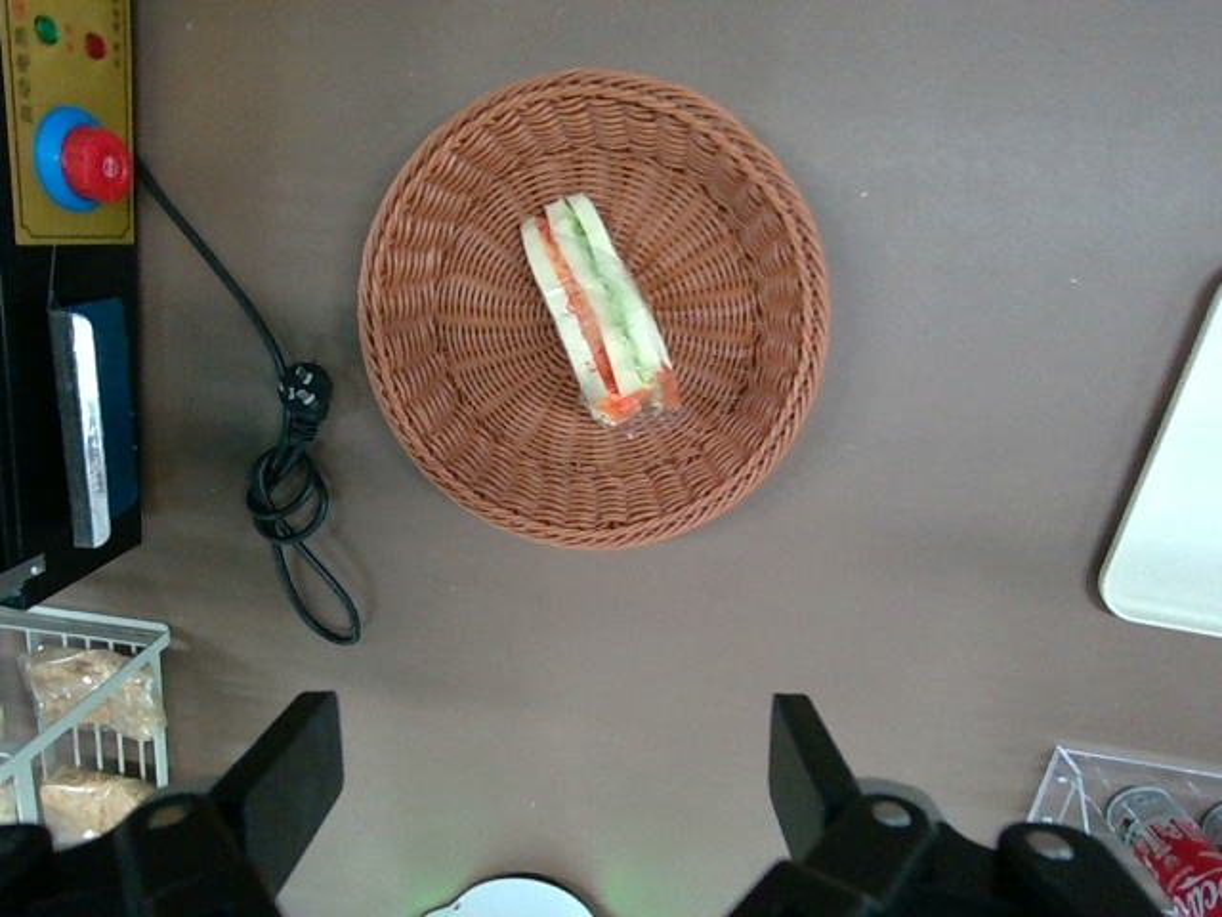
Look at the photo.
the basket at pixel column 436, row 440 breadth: 29 centimetres.
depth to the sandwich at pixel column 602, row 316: 42 centimetres.
